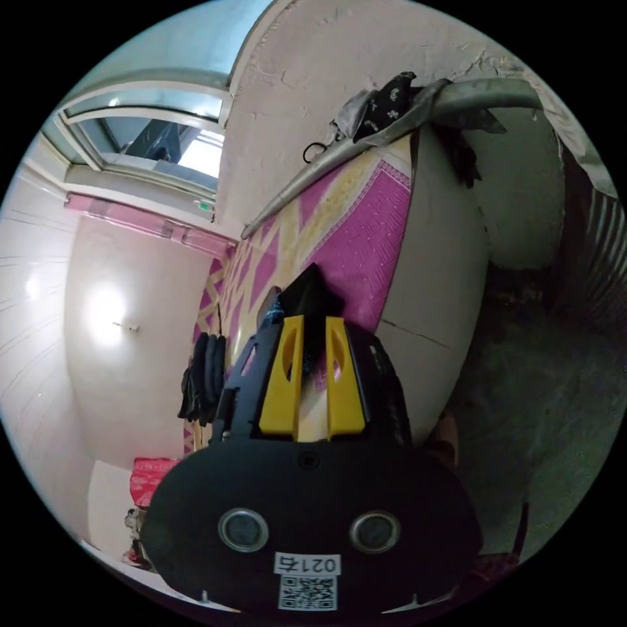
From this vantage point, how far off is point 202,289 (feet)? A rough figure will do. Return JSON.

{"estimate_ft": 6}

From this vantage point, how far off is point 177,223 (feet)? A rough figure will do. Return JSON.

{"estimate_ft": 4}

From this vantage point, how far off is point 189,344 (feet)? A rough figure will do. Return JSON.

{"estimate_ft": 7}

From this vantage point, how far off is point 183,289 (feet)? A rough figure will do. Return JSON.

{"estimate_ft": 6}

